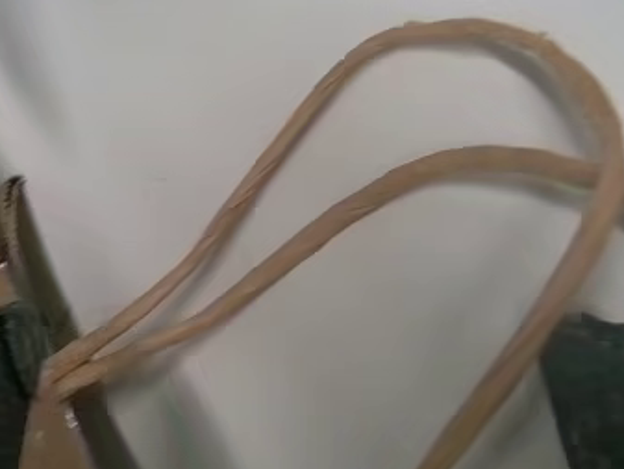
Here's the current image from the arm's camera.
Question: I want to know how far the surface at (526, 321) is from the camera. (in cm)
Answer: Approximately 10.5 centimetres.

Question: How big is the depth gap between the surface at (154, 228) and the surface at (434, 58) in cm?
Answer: By about 2.2 centimetres.

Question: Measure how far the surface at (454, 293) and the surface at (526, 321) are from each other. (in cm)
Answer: About 1.1 centimetres apart.

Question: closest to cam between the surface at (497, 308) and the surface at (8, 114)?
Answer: That would be the surface at (497, 308).

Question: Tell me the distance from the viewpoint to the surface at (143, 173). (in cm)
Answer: It's 14.8 centimetres away.

